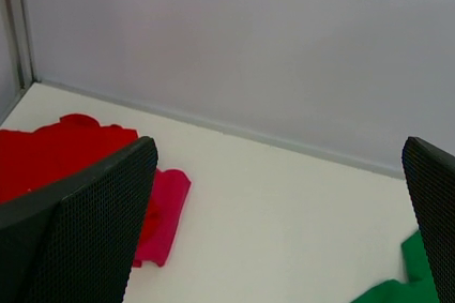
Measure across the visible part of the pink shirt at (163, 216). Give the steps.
Actual size ≈ 14.9 cm
Edge pixels: (152, 261), (175, 169)
Apparent size = √((175 − 152)² + (261 − 169)²) = 95 px
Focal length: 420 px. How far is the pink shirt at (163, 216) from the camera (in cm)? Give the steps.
Depth = focal length × actual size / apparent size = 420 × 14.9 / 95 = 65.9 cm
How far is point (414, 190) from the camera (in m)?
0.144
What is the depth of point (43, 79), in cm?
80.7
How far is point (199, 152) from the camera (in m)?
0.795
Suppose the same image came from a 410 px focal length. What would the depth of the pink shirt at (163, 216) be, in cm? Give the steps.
Depth = focal length × actual size / apparent size = 410 × 14.9 / 95 = 64.3 cm
